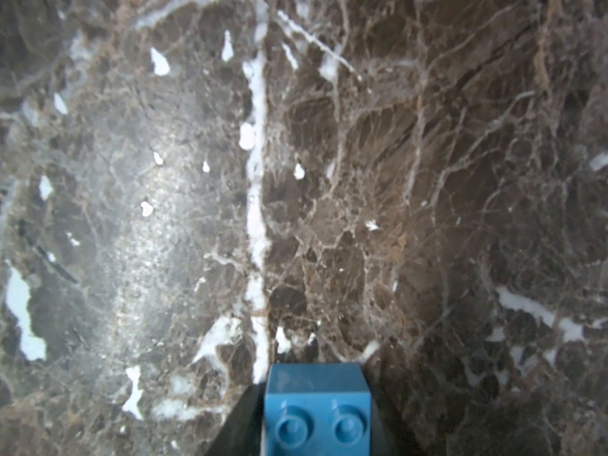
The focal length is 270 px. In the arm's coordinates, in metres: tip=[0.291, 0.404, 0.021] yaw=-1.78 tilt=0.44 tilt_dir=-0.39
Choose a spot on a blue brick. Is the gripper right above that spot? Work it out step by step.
Blue brick: at (317, 416)
Spot straight below the gripper: (310, 397)
Gap right in the image ≈ 0.000 m
Gap up in the image ≈ 0.005 m (measured parallel to the ground, though from here the point appears below the landing spot)
Image right, in the arm's axes = (cos(yaw), sin(yaw)) = (cos(-1.78), sin(-1.78)) = (-0.208, -0.978)
Image up, in the arm's axes = (-sin(yaw), cos(yaw)) = (0.978, -0.208)
Move = gap right × image right + gap up × image up = 0.000 × (-0.208, -0.978) + 0.005 × (0.978, -0.208) = (0.005, -0.001) m
Goal = tip + move = (0.291, 0.404) + (0.005, -0.001) = (0.296, 0.403) m
Distance to move = √(0.005² + (-0.001)²) = 0.005 m
Lined up (within 0.02 m)? 0.005 < 0.02, so yes
